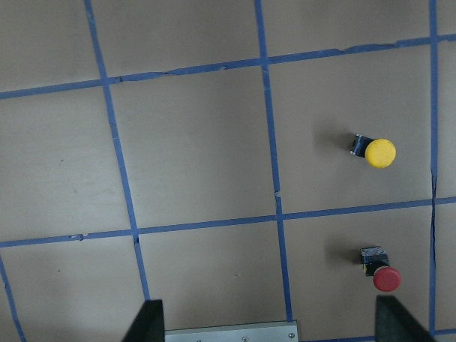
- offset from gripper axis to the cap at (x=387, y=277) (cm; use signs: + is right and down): +19, +12
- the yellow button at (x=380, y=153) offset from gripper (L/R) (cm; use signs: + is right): +17
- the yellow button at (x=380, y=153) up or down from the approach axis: up
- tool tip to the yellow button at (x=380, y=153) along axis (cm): 30
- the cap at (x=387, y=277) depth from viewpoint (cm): 50
